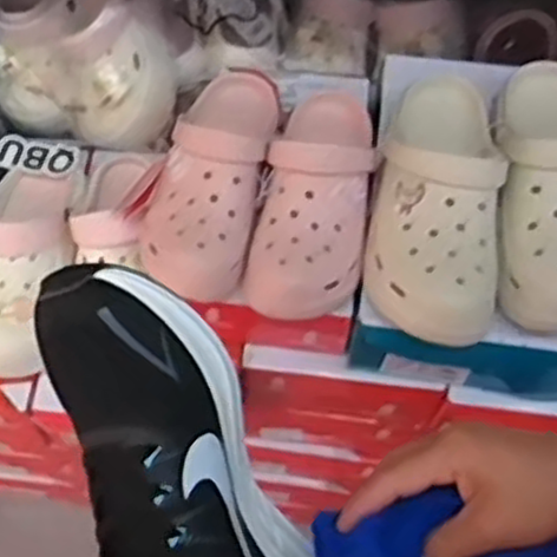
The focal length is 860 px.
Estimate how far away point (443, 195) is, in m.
0.711
